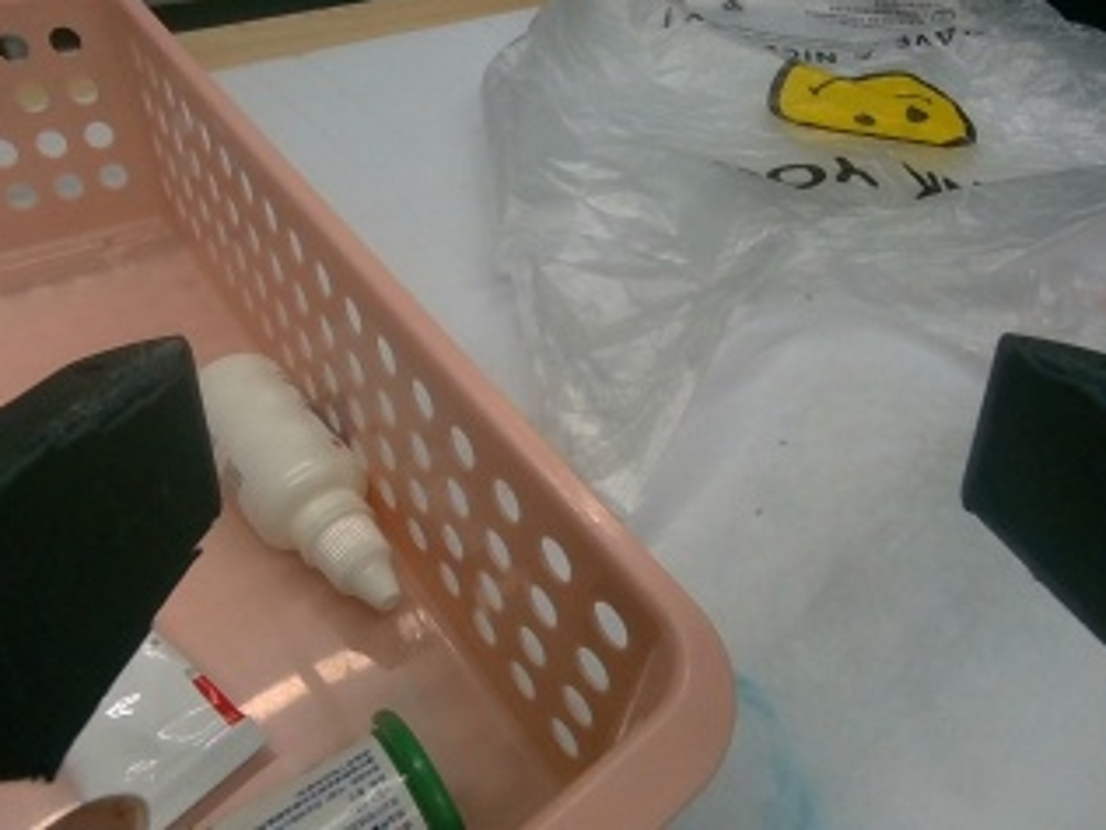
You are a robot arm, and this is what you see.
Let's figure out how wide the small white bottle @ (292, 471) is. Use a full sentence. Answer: The breadth of the small white bottle @ (292, 471) is about 3.1 centimeters.
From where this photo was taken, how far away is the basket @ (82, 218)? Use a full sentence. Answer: Relative to the camera, the basket @ (82, 218) sits at a depth of 27.4 centimeters.
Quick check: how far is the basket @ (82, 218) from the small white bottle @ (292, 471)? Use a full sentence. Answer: The vector from the basket @ (82, 218) to the small white bottle @ (292, 471) has a length of 16.2 centimeters.
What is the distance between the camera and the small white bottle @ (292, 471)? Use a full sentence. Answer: The small white bottle @ (292, 471) has a depth from the camera of 18.6 centimeters.
